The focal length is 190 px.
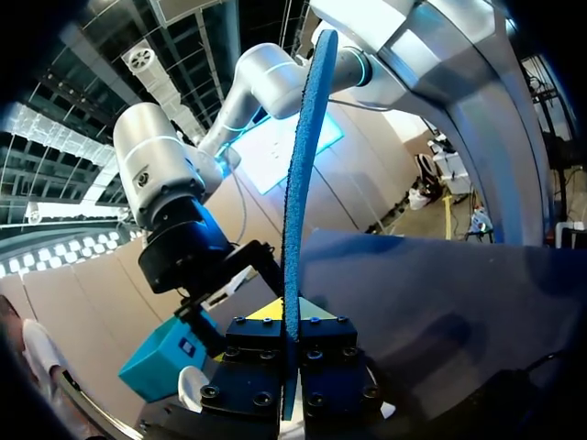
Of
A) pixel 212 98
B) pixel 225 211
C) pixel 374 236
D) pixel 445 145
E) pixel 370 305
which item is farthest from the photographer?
pixel 212 98

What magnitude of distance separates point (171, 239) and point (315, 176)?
211.5cm

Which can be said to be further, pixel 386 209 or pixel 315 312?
pixel 386 209

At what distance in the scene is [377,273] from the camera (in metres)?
0.363

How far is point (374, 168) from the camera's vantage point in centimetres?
228.8

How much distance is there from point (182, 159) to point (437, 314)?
1.214ft

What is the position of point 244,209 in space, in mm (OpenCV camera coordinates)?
(-540, -171, 2153)

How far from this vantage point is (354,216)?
88.87 inches

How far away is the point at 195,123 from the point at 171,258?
19.981ft

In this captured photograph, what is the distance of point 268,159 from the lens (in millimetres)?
1880

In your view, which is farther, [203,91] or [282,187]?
[203,91]

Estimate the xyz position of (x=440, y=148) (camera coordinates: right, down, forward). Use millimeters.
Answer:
(1632, -831, 1546)

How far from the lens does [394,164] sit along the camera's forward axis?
2.380 meters

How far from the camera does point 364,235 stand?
57.5cm

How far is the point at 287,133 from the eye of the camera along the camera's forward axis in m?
1.797

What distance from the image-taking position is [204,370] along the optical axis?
383 mm

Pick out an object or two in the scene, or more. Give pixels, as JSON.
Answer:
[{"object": "insole", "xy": [303, 183]}]

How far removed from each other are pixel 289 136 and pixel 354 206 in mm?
1118
